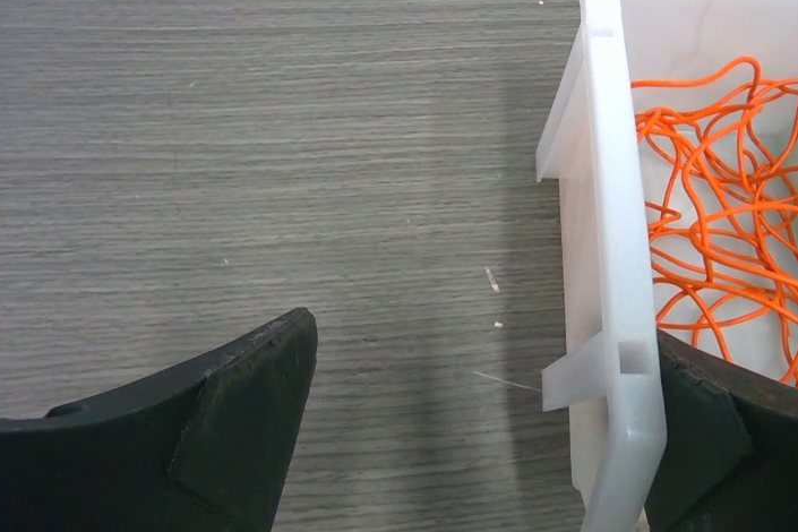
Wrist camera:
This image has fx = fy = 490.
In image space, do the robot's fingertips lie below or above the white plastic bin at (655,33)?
Below
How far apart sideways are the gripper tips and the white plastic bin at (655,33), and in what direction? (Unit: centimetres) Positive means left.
-6.4
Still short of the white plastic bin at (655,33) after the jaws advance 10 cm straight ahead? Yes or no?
No
